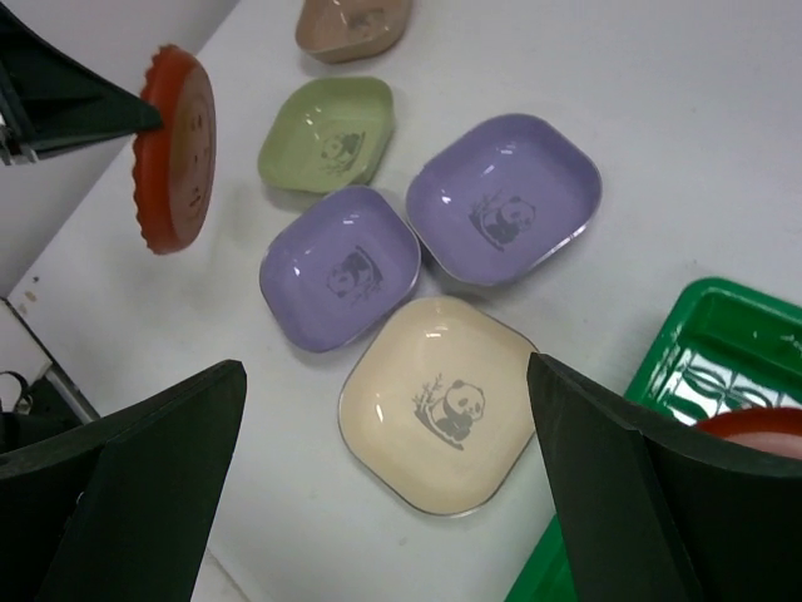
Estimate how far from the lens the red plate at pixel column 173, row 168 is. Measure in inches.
14.2

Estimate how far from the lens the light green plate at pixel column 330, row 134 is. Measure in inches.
21.6

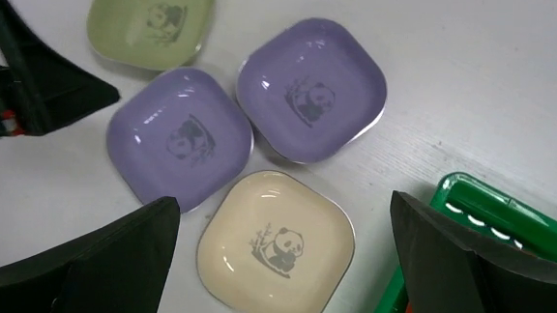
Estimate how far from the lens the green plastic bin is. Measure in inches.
15.1

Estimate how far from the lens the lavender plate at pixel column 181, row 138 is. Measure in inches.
17.4

